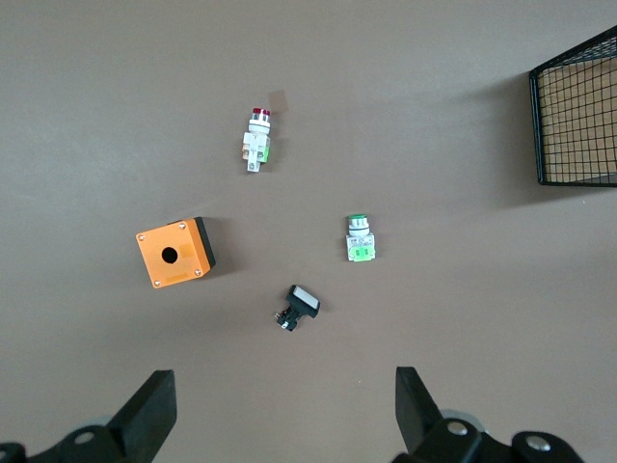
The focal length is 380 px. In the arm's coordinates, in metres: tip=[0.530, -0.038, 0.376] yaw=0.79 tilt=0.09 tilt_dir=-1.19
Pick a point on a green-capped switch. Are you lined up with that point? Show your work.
Green-capped switch: at (360, 238)
Where the gripper would land: (313, 234)
Gap right in the picture ≈ 0.064 m
Gap up in the picture ≈ -0.002 m
Picture right, in the arm's axes = (cos(yaw), sin(yaw)) = (cos(0.79), sin(0.79)) = (0.704, 0.710)
Picture up, in the arm's axes = (-sin(yaw), cos(yaw)) = (-0.710, 0.704)
Move = gap right * picture right + gap up * picture up = 0.064 * (0.704, 0.710) + (-0.002) * (-0.710, 0.704) = (0.046, 0.044) m
Target = tip + move = (0.530, -0.038) + (0.046, 0.044) = (0.576, 0.006) m
Distance to move = sqrt(0.046^2 + 0.044^2) = 0.064 m
Lined up (within 0.02 m)? 0.064 >= 0.02, so no
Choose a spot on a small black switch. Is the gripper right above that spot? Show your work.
Small black switch: at (298, 306)
Where the gripper would land: (313, 234)
Gap right in the picture ≈ -0.022 m
Gap up in the picture ≈ -0.095 m
Picture right, in the arm's axes = (cos(yaw), sin(yaw)) = (cos(0.79), sin(0.79)) = (0.704, 0.710)
Picture up, in the arm's axes = (-sin(yaw), cos(yaw)) = (-0.710, 0.704)
Move = gap right * picture right + gap up * picture up = -0.022 * (0.704, 0.710) + (-0.095) * (-0.710, 0.704) = (0.052, -0.082) m
Target = tip + move = (0.530, -0.038) + (0.052, -0.082) = (0.582, -0.120) m
Distance to move = sqrt(0.052^2 + (-0.082)^2) = 0.097 m
Lined up (within 0.02 m)? 0.097 >= 0.02, so no
